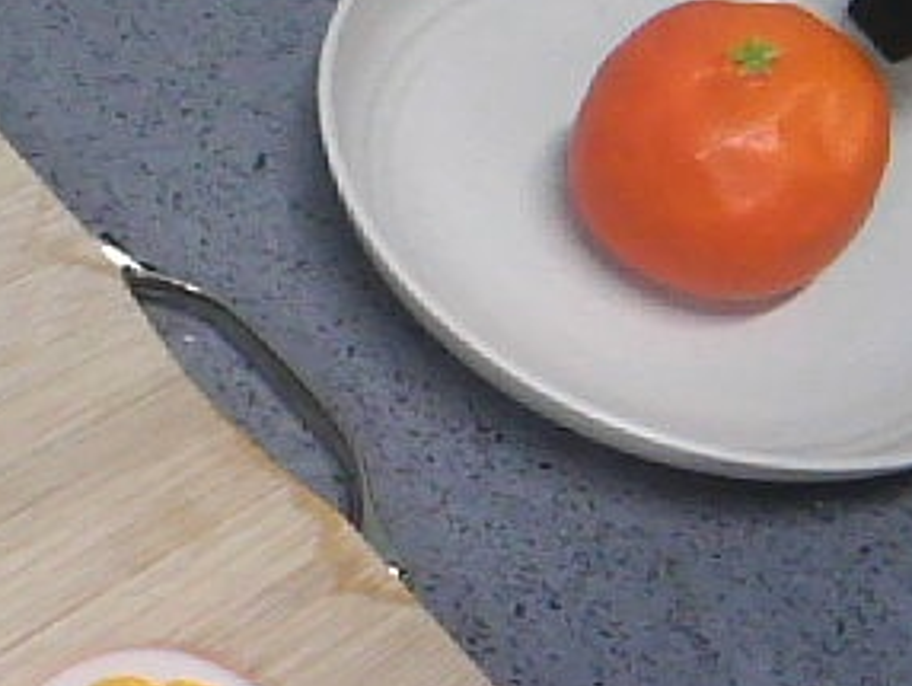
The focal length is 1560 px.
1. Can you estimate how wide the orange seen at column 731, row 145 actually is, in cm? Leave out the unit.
7.1
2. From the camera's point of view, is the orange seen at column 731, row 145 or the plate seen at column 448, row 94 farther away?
plate
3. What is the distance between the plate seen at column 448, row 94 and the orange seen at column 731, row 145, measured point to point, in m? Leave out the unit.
0.089
